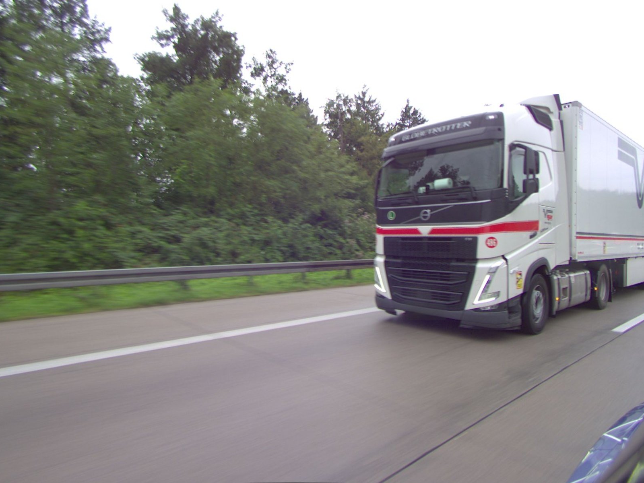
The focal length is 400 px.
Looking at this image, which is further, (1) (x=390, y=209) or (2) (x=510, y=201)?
(1) (x=390, y=209)

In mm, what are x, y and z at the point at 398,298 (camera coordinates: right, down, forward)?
(1367, 976, 7286)

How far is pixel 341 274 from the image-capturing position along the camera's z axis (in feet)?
46.1

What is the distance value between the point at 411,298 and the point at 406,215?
54.7 inches

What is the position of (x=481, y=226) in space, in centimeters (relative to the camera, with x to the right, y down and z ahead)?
(237, -22, 616)

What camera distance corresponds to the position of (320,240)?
61.9ft

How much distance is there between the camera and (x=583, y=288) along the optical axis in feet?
27.0

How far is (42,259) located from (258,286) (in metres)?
5.93

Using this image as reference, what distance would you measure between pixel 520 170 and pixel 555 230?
4.12 ft

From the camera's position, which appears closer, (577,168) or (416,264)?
(416,264)

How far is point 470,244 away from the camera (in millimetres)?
6238

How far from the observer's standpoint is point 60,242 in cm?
1111

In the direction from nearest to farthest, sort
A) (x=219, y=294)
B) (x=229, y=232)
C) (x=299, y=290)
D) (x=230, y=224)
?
(x=219, y=294) < (x=299, y=290) < (x=229, y=232) < (x=230, y=224)

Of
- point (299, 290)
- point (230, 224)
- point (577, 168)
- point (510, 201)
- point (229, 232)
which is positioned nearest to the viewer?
point (510, 201)

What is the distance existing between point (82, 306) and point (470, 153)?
8.15m

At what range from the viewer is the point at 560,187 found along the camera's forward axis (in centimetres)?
733

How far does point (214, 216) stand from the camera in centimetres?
1836

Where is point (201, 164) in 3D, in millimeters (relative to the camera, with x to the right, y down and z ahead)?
(-5380, -3311, 17465)

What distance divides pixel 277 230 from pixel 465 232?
12.4m

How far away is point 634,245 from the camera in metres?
10.6

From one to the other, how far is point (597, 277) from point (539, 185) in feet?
14.4

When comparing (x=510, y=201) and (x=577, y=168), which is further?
(x=577, y=168)

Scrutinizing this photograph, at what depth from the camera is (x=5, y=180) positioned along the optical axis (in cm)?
1326
